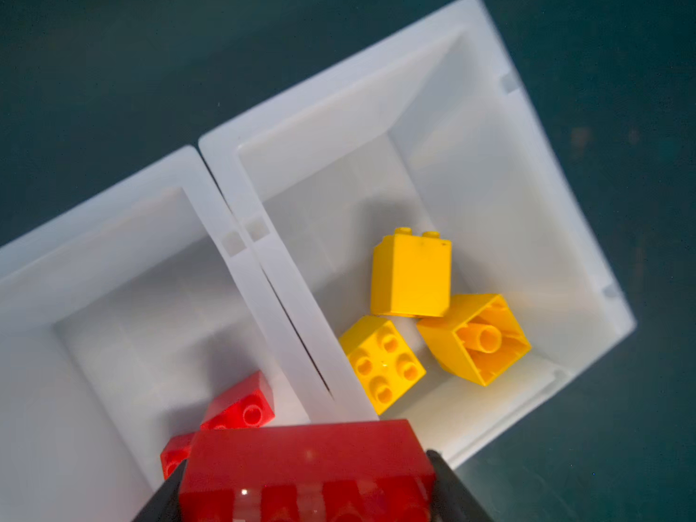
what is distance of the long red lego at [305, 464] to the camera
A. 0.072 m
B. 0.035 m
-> A. 0.072 m
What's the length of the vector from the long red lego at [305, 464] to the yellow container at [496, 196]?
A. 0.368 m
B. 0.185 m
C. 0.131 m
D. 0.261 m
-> C. 0.131 m
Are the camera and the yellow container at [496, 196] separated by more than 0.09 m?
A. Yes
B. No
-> A. Yes
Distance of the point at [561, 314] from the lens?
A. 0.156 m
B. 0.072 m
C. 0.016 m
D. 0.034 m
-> A. 0.156 m
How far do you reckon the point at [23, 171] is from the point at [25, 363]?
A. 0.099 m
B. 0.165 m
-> A. 0.099 m
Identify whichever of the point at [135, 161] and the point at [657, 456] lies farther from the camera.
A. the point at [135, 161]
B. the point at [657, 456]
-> B. the point at [657, 456]
